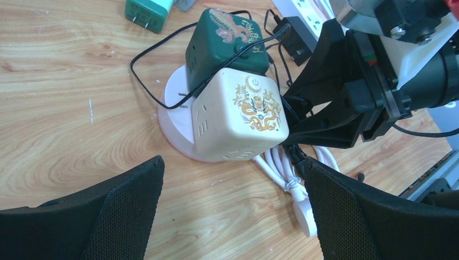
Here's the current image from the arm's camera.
<question>Suppose the cream cube socket and the teal charger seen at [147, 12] traded spots. Would the cream cube socket then be nearer the camera than the teal charger?</question>
<answer>no</answer>
<question>From the camera's view, the space between the dark green block seen at [225, 32] and the teal charger lies on which side of the dark green block seen at [225, 32], right or left?</question>
<answer>left</answer>
<question>Nudge the teal charger a little leftward in the picture: are the cream cube socket and the teal charger then closer together or further apart?</question>
<answer>further apart</answer>
<question>For the teal charger and the cream cube socket to be equally far from the camera by moving only the teal charger, should the teal charger go toward the camera or away from the camera?</question>
<answer>toward the camera</answer>
